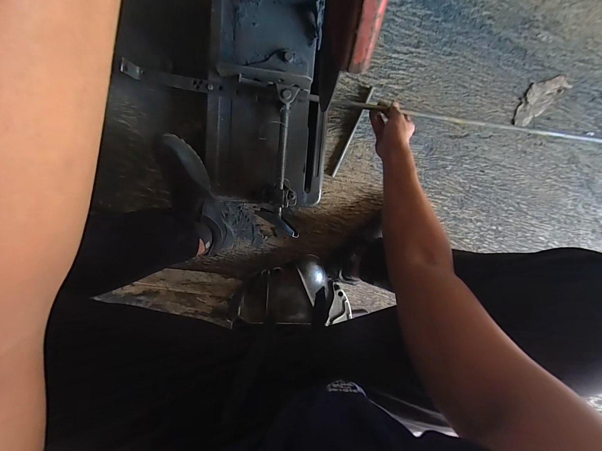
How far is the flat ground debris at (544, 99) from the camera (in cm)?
65.0
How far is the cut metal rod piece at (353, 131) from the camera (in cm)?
62.8
